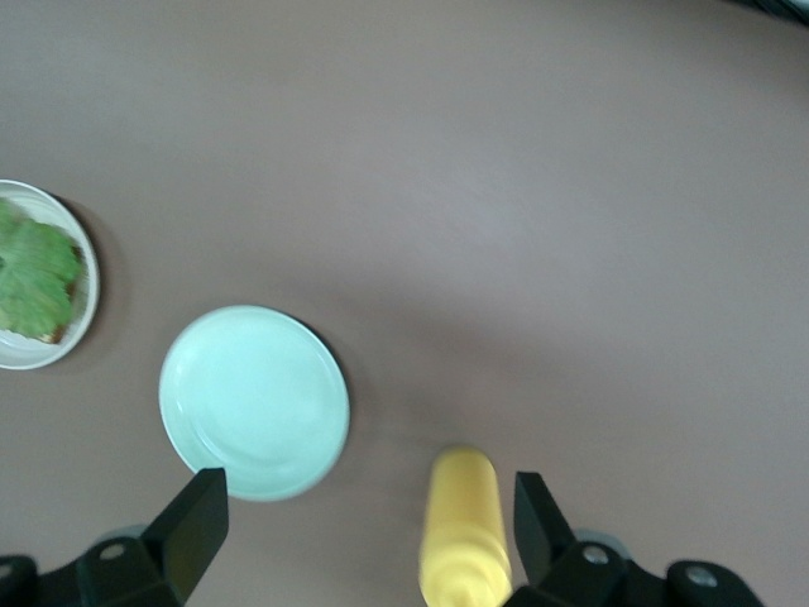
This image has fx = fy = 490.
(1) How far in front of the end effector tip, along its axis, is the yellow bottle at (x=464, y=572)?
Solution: About 14.5 centimeters.
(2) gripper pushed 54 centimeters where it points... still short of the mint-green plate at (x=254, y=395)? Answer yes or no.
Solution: No.
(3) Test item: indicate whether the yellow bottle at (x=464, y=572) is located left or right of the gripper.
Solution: Right.
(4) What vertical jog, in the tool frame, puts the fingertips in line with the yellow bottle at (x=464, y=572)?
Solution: 13.5 centimeters down.
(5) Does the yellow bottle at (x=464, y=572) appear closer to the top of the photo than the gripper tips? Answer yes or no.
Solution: No.
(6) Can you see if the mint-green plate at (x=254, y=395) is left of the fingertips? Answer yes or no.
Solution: Yes.
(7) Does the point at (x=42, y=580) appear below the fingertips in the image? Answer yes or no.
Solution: Yes.
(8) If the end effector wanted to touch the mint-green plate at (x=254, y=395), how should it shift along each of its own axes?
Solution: 14.5 centimeters left / 7.3 centimeters down / 34.1 centimeters forward.
